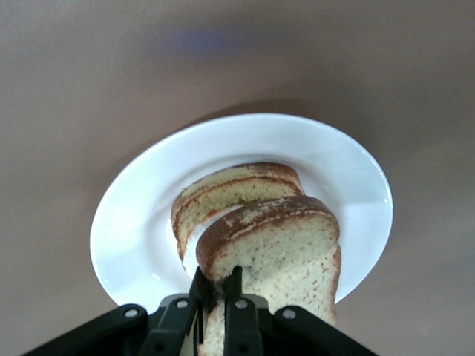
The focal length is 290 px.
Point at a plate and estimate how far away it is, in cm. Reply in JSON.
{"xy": [139, 270], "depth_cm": 22.3}
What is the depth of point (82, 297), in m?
0.263
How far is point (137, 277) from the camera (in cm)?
22.4
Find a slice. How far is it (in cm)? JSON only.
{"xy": [241, 185], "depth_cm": 18.3}
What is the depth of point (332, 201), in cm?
22.3
